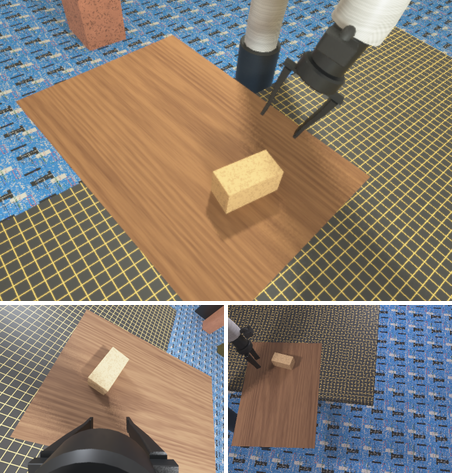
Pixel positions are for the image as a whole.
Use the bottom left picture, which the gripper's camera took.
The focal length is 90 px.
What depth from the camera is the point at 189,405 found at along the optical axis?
0.282m

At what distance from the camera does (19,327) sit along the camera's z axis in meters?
0.196

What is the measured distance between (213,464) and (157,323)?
0.490 m

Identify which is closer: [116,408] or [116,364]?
[116,364]

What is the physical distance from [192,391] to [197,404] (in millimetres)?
45

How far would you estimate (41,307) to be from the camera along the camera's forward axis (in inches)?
8.64

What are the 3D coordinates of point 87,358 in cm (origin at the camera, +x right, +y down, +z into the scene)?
(-6.2, -7.7, 22.3)

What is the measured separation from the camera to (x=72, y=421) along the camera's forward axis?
18.3 centimetres

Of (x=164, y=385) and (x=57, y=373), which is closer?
(x=57, y=373)

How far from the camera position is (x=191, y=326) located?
6.335ft

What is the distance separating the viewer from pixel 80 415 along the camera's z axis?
18.9cm

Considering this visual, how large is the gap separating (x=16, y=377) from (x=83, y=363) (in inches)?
5.27

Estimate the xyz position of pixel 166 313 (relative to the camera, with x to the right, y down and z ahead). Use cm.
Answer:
(22.3, -31.1, 36.0)

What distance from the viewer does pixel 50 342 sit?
0.679 ft

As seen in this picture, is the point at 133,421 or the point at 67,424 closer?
the point at 67,424

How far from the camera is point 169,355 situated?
30.8 cm

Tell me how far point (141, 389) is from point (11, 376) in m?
0.289

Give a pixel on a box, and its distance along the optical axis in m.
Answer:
(107,371), 0.177 m
